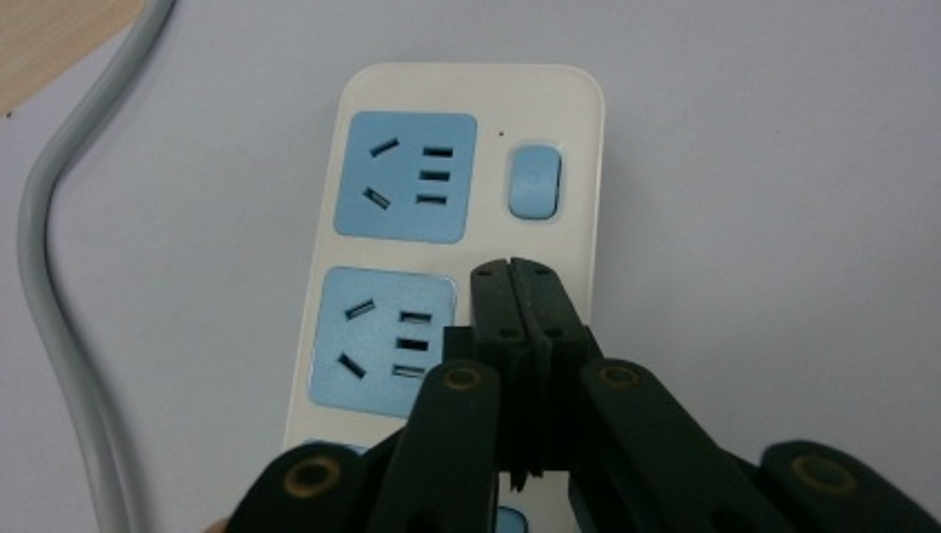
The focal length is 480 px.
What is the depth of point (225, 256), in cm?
16.0
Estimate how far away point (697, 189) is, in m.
0.139
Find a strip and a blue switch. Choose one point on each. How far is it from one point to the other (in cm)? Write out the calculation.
Strip: pixel (444, 247), depth: about 11.6 cm
Blue switch: pixel (533, 183), depth: about 11.4 cm
Difference in the image plane: about 2.6 cm
Depth difference = 11.6 - 11.4 = 0.2 cm
Distance = sqrt(difference in the image plane^2 + depth difference^2) = sqrt(2.6^2 + 0.2^2) = 2.6 cm
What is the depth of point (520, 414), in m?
0.076
